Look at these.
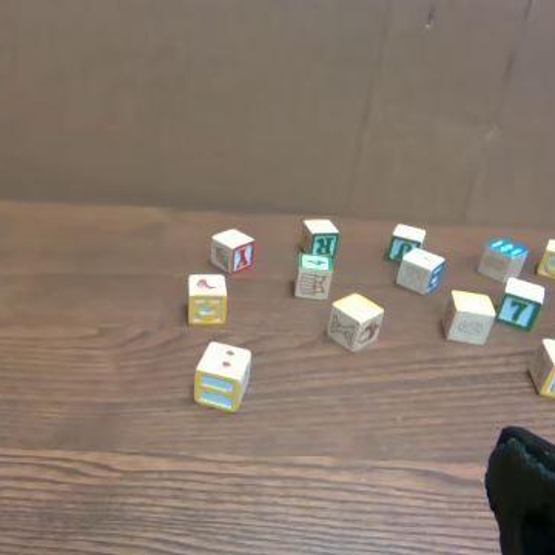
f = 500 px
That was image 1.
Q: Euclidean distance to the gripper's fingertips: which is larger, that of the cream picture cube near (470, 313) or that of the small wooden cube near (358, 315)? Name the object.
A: the cream picture cube
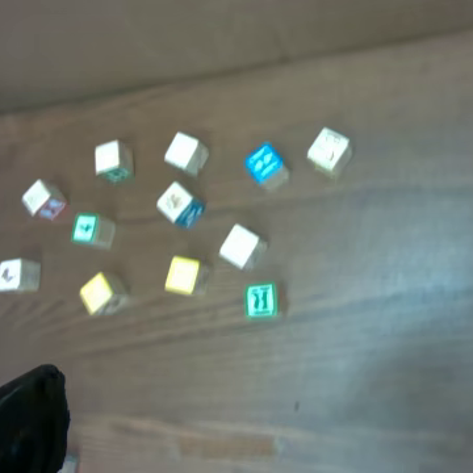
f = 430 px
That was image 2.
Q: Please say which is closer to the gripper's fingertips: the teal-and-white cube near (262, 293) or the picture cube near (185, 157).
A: the teal-and-white cube
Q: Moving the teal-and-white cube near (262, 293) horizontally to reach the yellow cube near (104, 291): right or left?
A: left
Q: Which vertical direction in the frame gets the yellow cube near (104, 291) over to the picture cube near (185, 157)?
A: up
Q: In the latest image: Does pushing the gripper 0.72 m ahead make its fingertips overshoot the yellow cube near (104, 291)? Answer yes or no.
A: yes
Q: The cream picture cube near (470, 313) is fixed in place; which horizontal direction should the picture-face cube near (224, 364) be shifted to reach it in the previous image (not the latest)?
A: right
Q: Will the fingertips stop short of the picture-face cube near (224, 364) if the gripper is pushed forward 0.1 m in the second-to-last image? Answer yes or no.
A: yes
